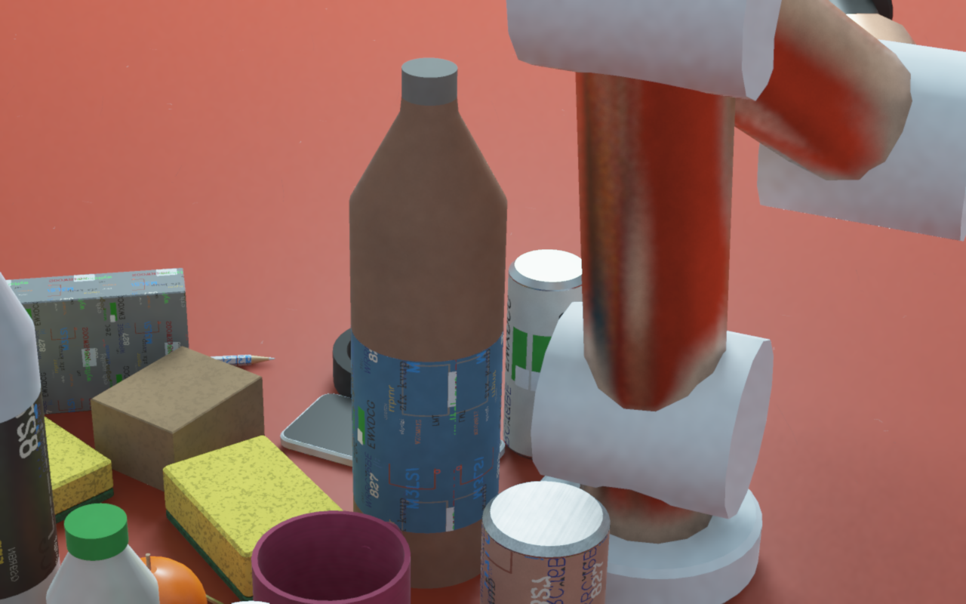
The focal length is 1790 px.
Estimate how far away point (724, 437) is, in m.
0.986
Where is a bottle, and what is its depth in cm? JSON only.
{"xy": [428, 329], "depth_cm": 98.1}
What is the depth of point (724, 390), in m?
0.991
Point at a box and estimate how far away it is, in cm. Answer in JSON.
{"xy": [176, 414], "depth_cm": 113.8}
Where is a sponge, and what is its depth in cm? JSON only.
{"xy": [237, 503], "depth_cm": 107.1}
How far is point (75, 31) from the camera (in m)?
1.910
